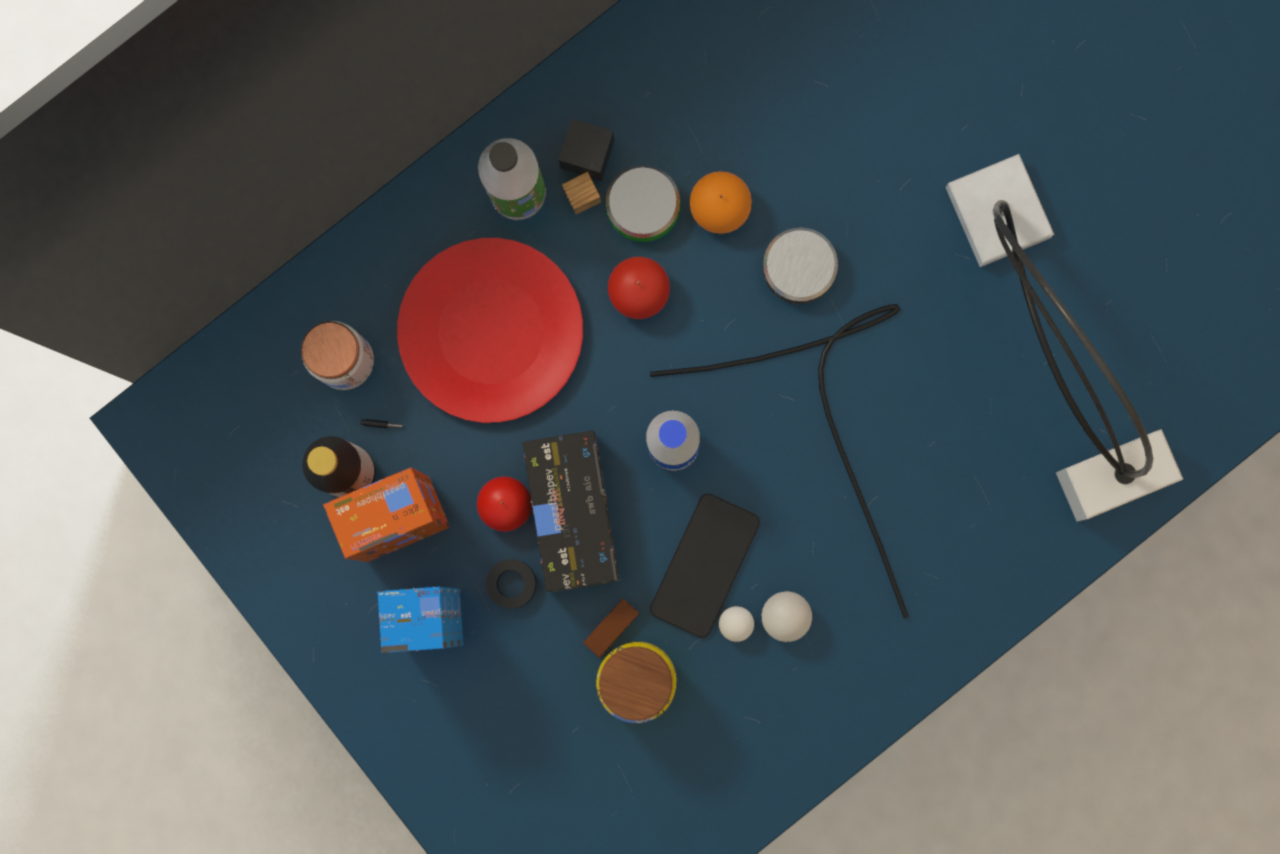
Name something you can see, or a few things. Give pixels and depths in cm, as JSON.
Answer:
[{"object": "cube", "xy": [581, 193], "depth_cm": 250.5}, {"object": "block", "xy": [611, 627], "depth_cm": 247.7}]

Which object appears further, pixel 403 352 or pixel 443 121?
pixel 443 121

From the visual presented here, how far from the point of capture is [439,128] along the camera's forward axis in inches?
120.05

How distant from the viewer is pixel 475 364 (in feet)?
8.268

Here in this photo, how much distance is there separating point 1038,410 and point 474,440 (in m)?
0.650

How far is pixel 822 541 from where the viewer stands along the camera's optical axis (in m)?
2.498

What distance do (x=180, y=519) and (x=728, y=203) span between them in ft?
2.388

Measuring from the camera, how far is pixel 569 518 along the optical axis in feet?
7.990

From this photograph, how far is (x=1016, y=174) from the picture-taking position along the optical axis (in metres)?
2.499

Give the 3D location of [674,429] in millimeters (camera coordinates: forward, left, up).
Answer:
(2351, -37, -3)

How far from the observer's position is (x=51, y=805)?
3.194 metres

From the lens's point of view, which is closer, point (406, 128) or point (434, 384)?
point (434, 384)

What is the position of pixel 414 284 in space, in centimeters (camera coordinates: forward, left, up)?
(251.4, 26.0, 16.4)

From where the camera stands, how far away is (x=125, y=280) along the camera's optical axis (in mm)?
2661

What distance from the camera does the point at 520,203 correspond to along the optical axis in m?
2.445

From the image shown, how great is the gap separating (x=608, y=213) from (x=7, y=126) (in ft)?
2.388

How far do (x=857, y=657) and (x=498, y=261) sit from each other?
614mm
